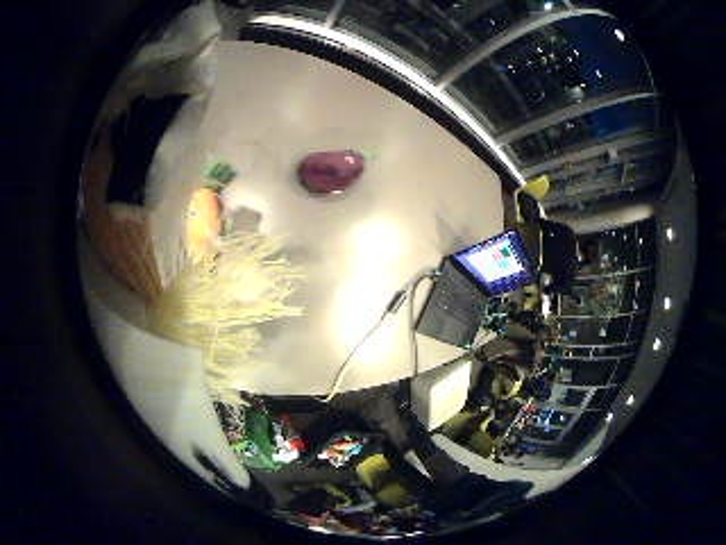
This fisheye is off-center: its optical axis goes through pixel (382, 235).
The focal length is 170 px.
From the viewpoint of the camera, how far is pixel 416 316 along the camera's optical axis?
45.2cm

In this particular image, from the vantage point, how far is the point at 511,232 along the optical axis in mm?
396

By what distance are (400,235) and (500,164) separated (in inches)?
110.96

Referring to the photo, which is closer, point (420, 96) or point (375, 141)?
point (375, 141)

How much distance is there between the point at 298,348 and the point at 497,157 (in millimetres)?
2893

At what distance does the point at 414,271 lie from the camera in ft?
1.55

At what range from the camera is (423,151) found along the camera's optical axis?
1.853 ft

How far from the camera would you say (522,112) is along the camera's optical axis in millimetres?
2206

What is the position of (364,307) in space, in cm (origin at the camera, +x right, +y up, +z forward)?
(-5.0, -19.5, 37.9)

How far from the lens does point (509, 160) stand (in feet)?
7.67

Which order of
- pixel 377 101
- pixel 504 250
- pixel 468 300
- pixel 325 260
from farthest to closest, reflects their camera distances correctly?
pixel 468 300
pixel 377 101
pixel 504 250
pixel 325 260

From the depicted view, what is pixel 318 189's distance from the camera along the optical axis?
1.028ft

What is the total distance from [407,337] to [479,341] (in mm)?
464

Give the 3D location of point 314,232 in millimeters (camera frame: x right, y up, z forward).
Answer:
(-153, -14, 348)

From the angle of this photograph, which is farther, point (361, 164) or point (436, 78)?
point (436, 78)

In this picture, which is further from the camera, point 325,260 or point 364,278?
point 364,278

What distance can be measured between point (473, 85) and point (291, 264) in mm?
2872

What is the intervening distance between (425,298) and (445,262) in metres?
0.13

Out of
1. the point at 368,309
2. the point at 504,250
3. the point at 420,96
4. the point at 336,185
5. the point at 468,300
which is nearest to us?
the point at 336,185

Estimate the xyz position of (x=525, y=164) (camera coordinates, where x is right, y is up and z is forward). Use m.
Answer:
(2.635, 1.153, 2.497)

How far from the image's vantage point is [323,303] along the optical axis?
1.093ft

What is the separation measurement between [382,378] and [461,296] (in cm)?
37.3

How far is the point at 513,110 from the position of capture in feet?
6.85
